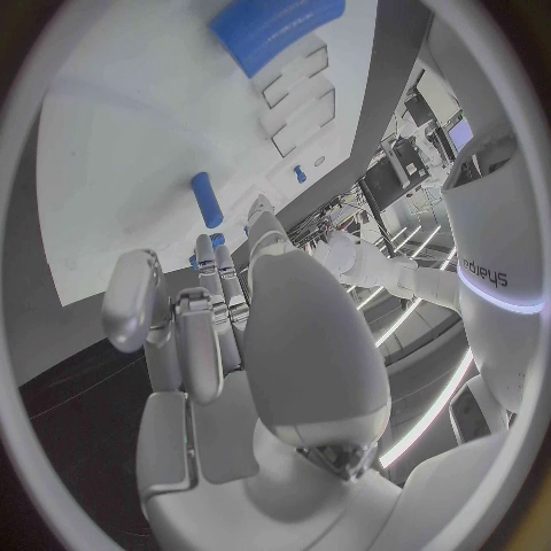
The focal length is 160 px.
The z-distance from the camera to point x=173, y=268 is 268 mm.
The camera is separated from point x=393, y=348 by 2453 mm.
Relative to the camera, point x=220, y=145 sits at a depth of 111 mm.
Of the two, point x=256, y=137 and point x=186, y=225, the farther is point x=186, y=225.
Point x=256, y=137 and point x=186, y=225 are 125 mm apart.
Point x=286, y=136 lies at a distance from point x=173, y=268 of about 268 mm.
